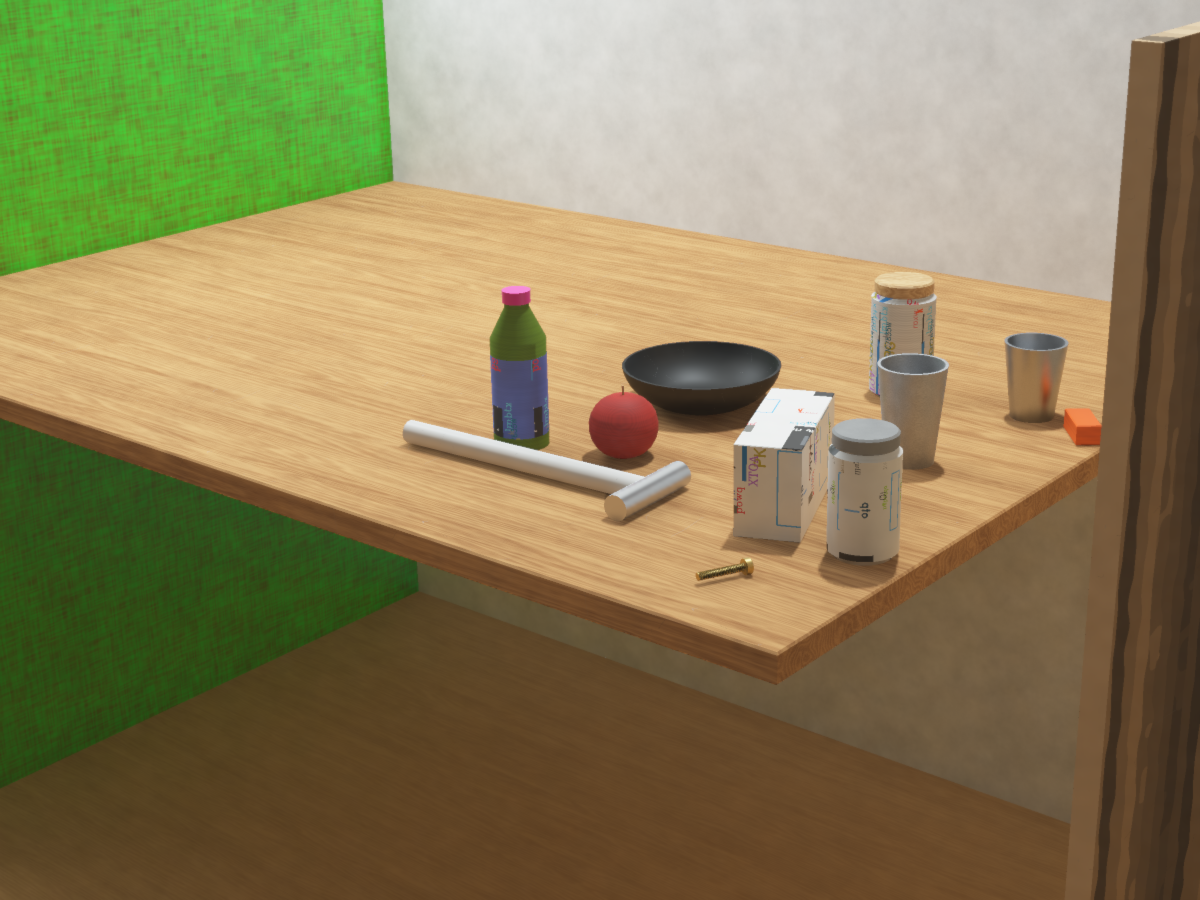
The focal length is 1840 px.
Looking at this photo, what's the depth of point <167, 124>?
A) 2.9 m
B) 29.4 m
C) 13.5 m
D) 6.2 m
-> A) 2.9 m
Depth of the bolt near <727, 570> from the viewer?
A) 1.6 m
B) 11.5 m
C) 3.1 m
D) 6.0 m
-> A) 1.6 m
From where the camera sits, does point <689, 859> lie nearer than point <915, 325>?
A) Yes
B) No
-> B) No
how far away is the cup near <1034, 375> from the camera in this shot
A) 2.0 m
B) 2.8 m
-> A) 2.0 m
